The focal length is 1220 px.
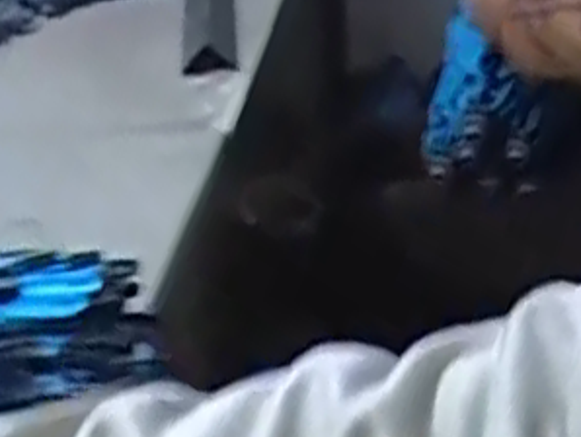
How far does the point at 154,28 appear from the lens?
3.468 ft

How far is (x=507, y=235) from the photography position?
958 millimetres

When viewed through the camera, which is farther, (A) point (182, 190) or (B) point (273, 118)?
(B) point (273, 118)

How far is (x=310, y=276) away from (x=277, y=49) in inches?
16.78

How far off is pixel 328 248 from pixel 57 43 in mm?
288

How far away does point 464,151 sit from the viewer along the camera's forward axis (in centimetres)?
101.5

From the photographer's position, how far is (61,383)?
0.524m

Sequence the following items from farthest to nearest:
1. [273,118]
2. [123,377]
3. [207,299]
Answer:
[273,118] → [207,299] → [123,377]

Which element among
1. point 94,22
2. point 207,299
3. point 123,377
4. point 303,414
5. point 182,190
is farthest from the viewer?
point 207,299

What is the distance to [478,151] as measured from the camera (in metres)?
1.003

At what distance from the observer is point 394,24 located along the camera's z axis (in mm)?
1600

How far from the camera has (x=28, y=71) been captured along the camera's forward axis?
3.122 ft

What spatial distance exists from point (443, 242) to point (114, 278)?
41.4 centimetres

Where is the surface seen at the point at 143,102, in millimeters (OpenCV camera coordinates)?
(-108, -85, 907)

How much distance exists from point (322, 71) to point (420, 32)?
204 millimetres

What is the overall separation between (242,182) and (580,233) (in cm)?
62.7

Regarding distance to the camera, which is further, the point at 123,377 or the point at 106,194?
the point at 106,194

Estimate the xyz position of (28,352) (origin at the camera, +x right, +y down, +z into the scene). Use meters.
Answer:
(-0.111, 0.056, 0.514)

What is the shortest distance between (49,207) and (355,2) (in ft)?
2.961

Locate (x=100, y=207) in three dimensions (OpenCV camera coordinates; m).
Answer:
(-0.117, -0.007, 0.756)

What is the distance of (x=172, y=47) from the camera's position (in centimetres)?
100.0

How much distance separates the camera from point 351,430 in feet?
0.782

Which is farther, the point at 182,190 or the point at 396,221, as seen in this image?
the point at 396,221
